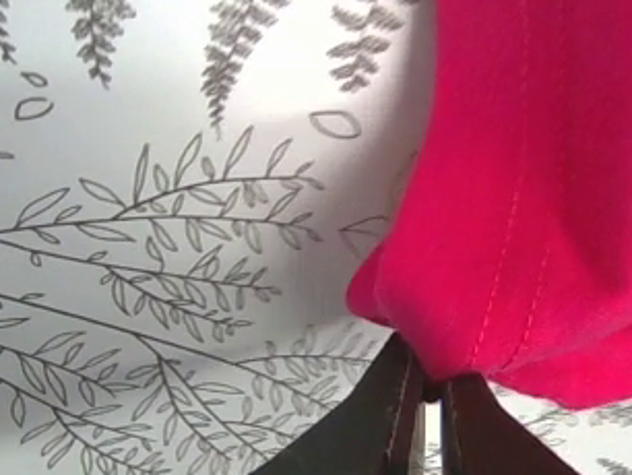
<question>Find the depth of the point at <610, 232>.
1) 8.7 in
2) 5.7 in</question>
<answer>2) 5.7 in</answer>
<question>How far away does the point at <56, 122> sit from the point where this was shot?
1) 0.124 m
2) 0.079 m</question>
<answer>1) 0.124 m</answer>
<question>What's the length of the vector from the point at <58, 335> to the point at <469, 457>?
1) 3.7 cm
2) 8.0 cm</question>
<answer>2) 8.0 cm</answer>
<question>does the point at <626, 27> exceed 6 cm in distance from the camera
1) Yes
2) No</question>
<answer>1) Yes</answer>
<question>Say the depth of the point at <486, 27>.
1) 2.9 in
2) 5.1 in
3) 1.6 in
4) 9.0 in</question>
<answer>2) 5.1 in</answer>
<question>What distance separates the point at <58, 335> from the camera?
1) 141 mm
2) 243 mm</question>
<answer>1) 141 mm</answer>
